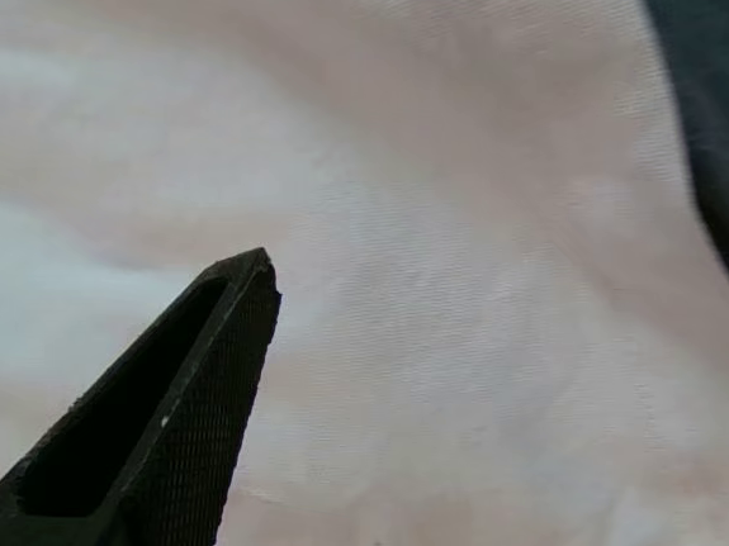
Q1. Can you tell how far pixel (493, 521) is from the camera in cm?
A1. approximately 16.2 cm

Q2. the depth at pixel (260, 175) in cm?
A2. approximately 16.9 cm

Q3. Are the camera and pixel (432, 361) separated by more than 33 cm?
A3. no

Q4. Which is closer to the camera if you compare pixel (651, 513) and pixel (160, 70)?
A4. pixel (651, 513)

Q5. Find the depth of pixel (231, 162). (in cm)
A5. approximately 17.2 cm

Q6. Please compute the straight-line distance between pixel (493, 521) and pixel (432, 361). (in cm)
A6. approximately 3.5 cm

Q7. What distance is pixel (705, 545) from the camera at in cm?
A7. approximately 14.5 cm

